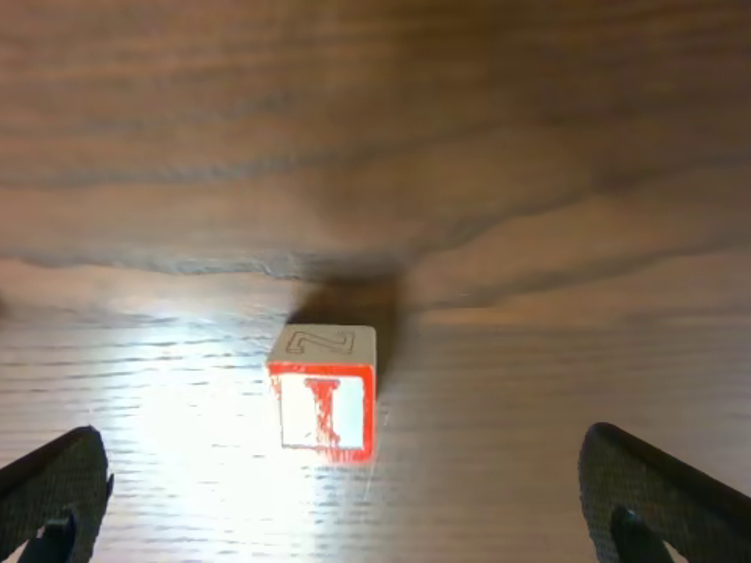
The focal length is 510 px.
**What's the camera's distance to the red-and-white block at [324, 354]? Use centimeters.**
14.1 cm

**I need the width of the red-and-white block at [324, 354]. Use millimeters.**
27 mm

